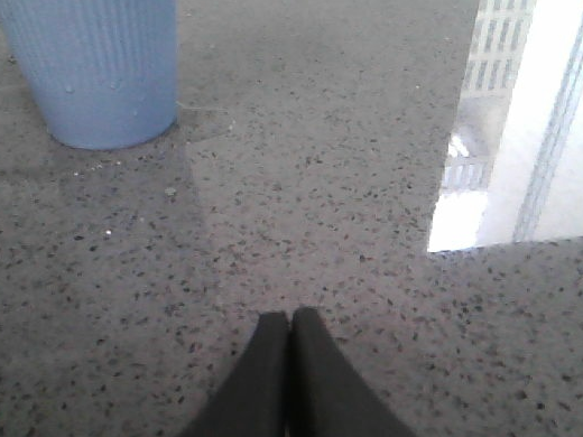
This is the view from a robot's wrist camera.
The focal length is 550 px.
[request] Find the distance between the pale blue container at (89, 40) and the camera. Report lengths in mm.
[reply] approximately 198 mm
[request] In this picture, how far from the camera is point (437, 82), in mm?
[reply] approximately 295 mm
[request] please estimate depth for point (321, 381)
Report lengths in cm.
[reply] approximately 8.5 cm
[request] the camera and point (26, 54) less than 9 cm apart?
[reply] no
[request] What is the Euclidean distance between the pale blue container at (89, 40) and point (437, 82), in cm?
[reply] approximately 18.1 cm
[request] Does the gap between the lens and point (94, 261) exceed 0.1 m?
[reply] yes
